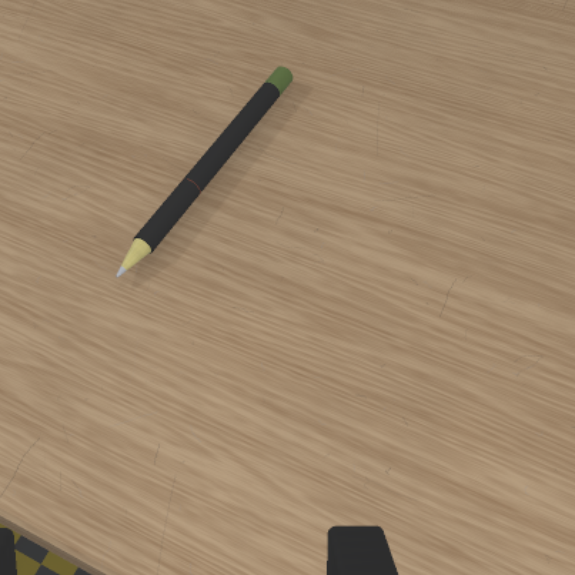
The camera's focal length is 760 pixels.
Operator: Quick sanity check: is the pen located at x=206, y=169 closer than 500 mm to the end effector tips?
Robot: Yes
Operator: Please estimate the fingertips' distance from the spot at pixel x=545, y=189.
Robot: Approximately 28.7 cm
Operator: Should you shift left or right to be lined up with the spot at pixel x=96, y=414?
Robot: Left
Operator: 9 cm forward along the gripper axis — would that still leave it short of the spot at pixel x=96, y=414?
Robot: Yes
